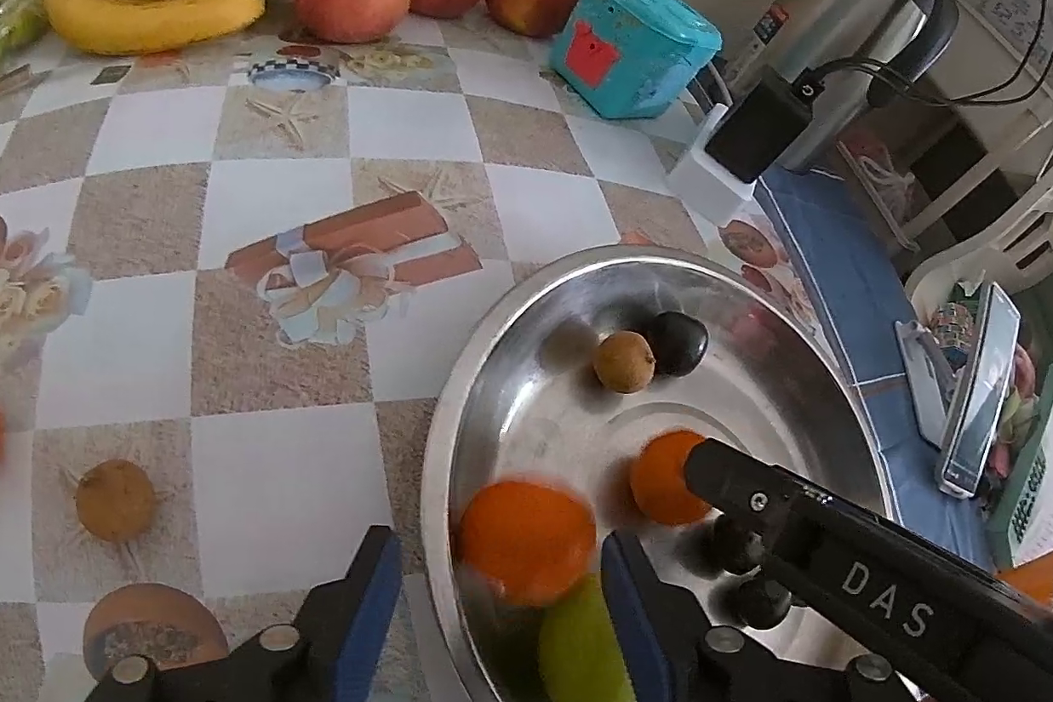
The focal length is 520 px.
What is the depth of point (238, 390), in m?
0.17
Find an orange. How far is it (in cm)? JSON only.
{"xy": [664, 499], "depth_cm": 18.3}
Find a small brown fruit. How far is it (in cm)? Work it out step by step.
Pixel: (626, 364)
Edge pixels: (610, 336), (638, 391)
Size in the image = √((638 − 610)² + (391 − 336)²) = 62 px
Physical size ≈ 2.5 cm
Depth = focal length × physical size / size in the image = 520 × 2.5 / 62 = 21.0 cm
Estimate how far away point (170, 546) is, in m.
0.14
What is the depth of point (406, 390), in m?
0.19
